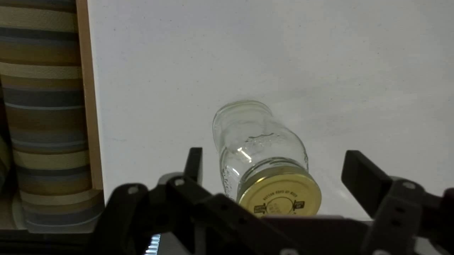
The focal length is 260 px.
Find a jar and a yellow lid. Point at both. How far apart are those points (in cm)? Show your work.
Jar: at (268, 182), depth ≈ 18.9 cm
Yellow lid: at (281, 191), depth ≈ 19.3 cm
Gap in the image plane ≈ 1.3 cm
Depth gap = 19.3 − 18.9 = 0.4 cm
Straight-line distance = √(gap in the image plane² + depth gap²) = √(1.3² + 0.4²) = 1.4 cm
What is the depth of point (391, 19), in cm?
33.3
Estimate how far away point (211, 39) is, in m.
0.32
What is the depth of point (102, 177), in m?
0.39
